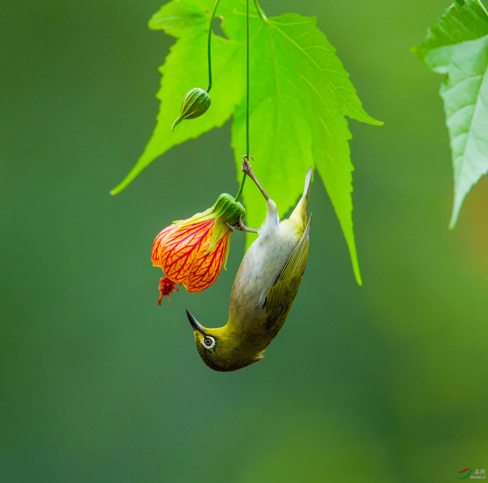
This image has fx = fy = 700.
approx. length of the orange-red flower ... 1.8 inches
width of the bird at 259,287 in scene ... 1.2 inches
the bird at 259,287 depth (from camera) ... 13.4 inches
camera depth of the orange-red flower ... 10.7 inches
